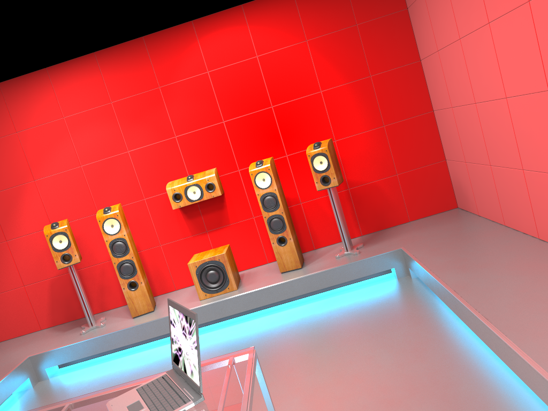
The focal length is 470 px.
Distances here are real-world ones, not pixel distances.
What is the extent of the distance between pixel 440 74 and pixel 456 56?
0.44 meters

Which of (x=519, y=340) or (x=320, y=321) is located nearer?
(x=519, y=340)

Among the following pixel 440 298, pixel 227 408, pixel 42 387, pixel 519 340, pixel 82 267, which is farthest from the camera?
pixel 82 267

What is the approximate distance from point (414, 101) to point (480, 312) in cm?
265

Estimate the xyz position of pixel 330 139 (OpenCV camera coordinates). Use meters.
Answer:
(0.51, -0.60, 4.29)

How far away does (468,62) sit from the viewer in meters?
3.56

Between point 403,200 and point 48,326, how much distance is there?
391 cm

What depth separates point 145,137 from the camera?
15.4 feet

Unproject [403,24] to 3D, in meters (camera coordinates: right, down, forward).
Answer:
(1.23, -1.73, 4.53)

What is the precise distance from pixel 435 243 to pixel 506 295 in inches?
50.5

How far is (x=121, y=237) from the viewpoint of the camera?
178 inches

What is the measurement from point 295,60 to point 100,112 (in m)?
1.97

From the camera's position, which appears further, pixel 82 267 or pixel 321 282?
pixel 82 267

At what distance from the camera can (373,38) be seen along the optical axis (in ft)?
14.9

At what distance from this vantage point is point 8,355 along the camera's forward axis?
4435mm

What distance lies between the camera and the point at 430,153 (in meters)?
4.70

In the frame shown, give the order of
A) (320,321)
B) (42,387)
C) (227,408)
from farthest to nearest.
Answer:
(42,387) → (320,321) → (227,408)

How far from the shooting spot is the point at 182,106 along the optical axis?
4.66 metres

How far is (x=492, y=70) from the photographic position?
3235 millimetres

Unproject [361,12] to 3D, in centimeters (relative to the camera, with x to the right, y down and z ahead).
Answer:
(83, -184, 452)

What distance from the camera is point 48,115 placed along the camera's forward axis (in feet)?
15.4

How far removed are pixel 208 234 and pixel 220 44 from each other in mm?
1871

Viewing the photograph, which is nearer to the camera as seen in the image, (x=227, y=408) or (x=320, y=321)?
(x=227, y=408)
